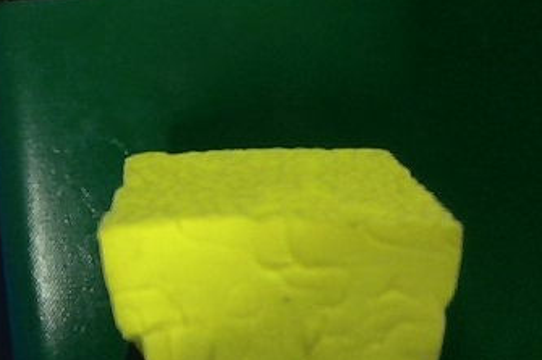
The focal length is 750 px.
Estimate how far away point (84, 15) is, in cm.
19.6
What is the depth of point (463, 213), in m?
0.201
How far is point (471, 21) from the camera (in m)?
0.199
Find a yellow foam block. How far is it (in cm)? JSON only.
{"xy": [282, 331], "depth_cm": 13.0}
